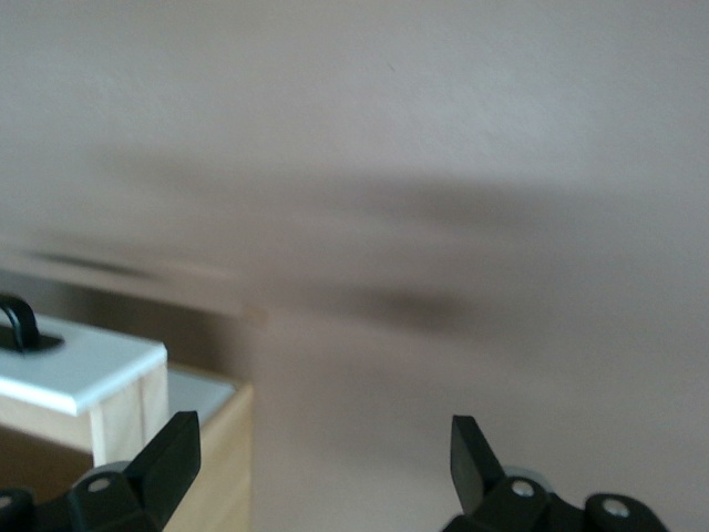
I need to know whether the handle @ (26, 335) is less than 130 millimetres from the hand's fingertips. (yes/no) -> No.
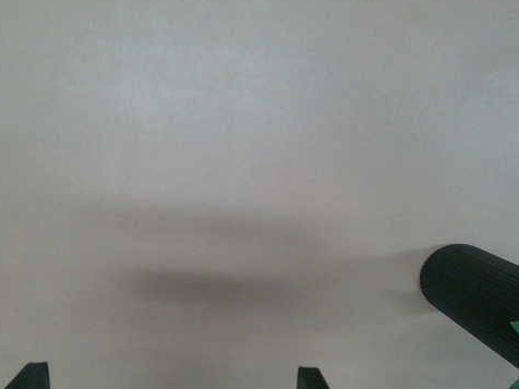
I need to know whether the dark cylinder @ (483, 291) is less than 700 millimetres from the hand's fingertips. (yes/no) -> Yes.
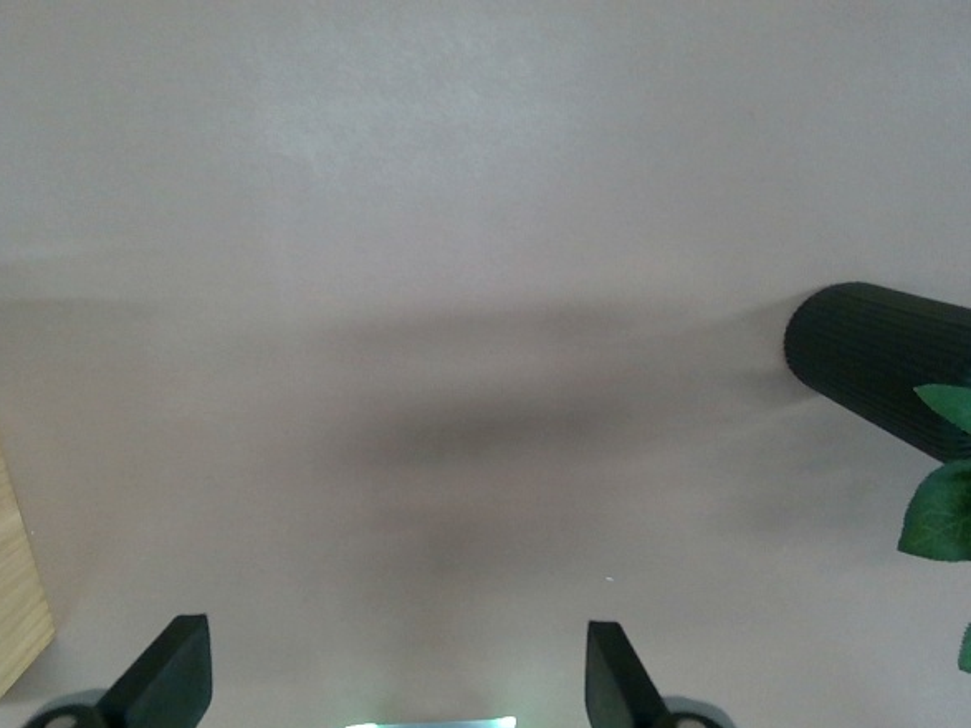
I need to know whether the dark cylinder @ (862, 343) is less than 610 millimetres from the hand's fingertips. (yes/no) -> Yes.
